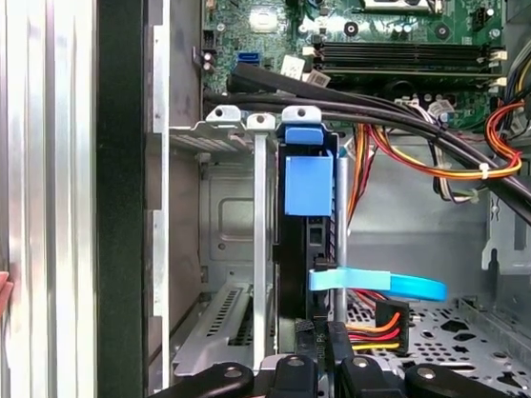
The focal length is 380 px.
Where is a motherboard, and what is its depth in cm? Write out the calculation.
Location: (395, 25)
Opposite edges: (203, 41), (500, 41)
Span in pixels = 500 - 203 = 297 px
True span ≈ 24.2 cm
Distance from the camera = focal length × true span / span in pixels = 380 × 24.2 / 297 = 31.0 cm
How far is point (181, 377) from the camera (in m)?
0.17
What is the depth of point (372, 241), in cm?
32.4
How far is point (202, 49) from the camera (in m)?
0.30
